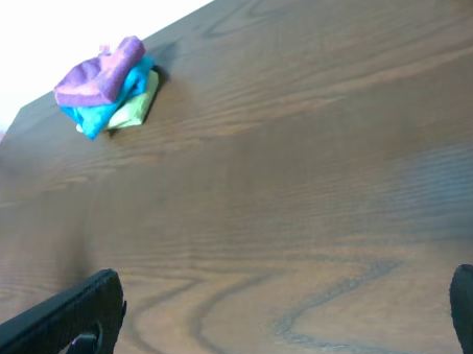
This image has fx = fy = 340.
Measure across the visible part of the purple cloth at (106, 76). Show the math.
Real span ≈ 16.5 cm
Edges: (58, 104), (142, 57)
Span in pixels = √((142 − 58)² + (104 − 57)²) = 96 px
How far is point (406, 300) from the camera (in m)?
0.24
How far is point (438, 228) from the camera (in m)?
0.25
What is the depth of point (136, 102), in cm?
54.7
